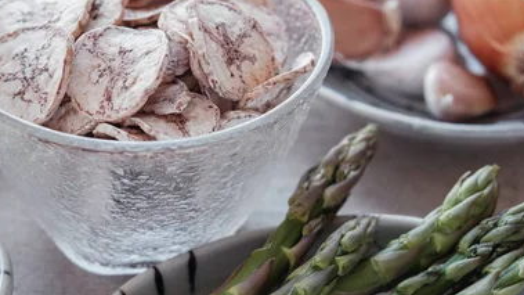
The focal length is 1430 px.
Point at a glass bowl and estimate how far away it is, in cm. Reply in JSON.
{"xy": [141, 176], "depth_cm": 37.0}
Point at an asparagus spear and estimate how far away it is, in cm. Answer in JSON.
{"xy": [409, 249], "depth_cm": 38.1}
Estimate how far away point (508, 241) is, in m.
0.380
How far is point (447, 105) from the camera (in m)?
0.461
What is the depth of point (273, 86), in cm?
38.3
